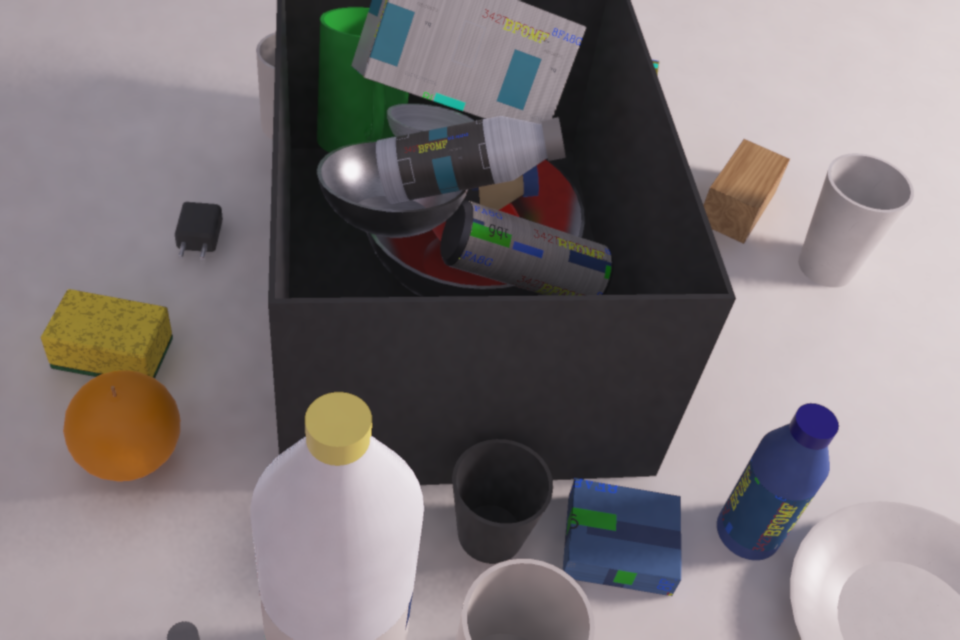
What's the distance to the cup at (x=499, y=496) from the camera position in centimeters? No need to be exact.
79 cm.
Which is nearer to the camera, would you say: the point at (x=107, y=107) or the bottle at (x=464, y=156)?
The bottle at (x=464, y=156).
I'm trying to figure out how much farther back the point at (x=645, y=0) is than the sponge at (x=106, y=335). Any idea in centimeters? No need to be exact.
48 cm.
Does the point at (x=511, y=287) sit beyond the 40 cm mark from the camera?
Yes.
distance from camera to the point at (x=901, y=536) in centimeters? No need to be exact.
82 cm.
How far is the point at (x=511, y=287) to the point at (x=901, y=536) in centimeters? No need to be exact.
37 cm.
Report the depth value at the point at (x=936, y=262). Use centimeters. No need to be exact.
104 cm.
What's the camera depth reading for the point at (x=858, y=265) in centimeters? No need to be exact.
98 cm.
